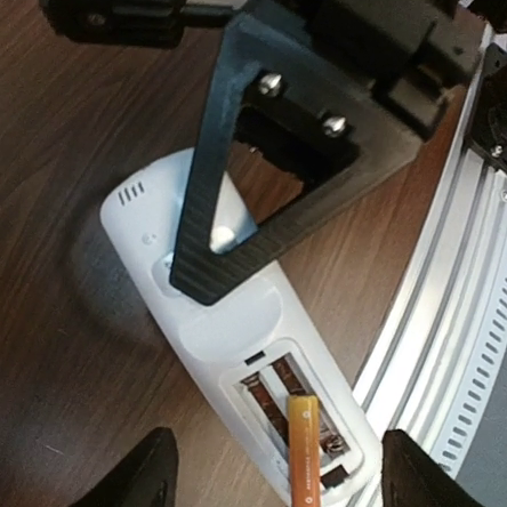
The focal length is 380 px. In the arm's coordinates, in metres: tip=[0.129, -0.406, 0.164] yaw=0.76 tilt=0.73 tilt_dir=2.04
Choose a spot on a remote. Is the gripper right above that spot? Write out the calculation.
Remote: pixel (232, 307)
Spot straight below the gripper: (259, 431)
Offset right in the image ≈ -0.011 m
Offset up in the image ≈ 0.041 m
Image right, in the arm's axes = (cos(yaw), sin(yaw)) = (cos(0.76), sin(0.76)) = (0.725, 0.689)
Image up, in the arm's axes = (-sin(yaw), cos(yaw)) = (-0.689, 0.725)
Move = offset right × image right + offset up × image up = -0.011 × (0.725, 0.689) + 0.041 × (-0.689, 0.725) = (-0.036, 0.022) m
Goal = tip + move = (0.129, -0.406) + (-0.036, 0.022) = (0.093, -0.384) m
Distance to move = √((-0.036)² + 0.022²) = 0.042 m
Lined up (within 0.02 m)? 0.042 ≥ 0.02, so no
